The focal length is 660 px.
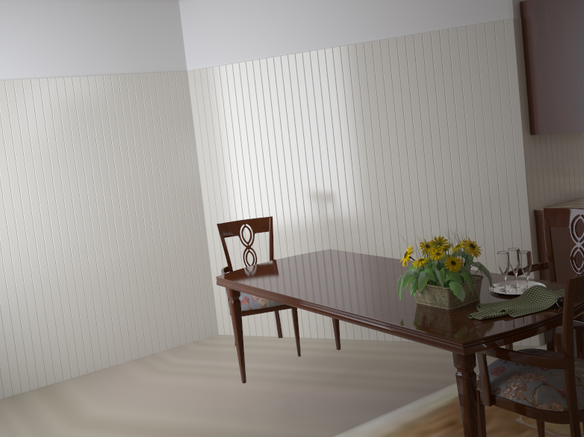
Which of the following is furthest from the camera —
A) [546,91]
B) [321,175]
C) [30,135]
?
[321,175]

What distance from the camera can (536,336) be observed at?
13.3 ft

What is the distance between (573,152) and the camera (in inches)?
165

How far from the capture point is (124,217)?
4458 mm

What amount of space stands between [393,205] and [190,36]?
1871 mm

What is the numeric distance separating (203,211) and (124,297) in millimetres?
830

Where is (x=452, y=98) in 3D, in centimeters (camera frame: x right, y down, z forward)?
(97, -73, 401)

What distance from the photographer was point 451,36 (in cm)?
394

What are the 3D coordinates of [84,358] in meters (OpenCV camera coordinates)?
(-1.37, 0.92, 4.36)

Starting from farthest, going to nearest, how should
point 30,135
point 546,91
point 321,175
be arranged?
point 321,175
point 30,135
point 546,91

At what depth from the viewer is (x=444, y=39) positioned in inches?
156

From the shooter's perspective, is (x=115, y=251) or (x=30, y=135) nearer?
(x=30, y=135)

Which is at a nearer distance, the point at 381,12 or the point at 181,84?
the point at 381,12

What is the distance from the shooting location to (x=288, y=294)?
9.27 ft

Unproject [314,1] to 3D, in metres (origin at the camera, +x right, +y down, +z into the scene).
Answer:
(0.14, -1.41, 4.24)

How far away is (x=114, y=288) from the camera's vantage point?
4.45 metres

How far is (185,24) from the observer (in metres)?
4.62

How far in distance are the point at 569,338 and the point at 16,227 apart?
3273 millimetres

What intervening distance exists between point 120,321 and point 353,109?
6.93 feet

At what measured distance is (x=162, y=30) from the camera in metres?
4.55

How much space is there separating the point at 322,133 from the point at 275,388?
165 cm

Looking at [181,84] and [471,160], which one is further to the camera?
[181,84]

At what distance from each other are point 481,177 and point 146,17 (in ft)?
8.14
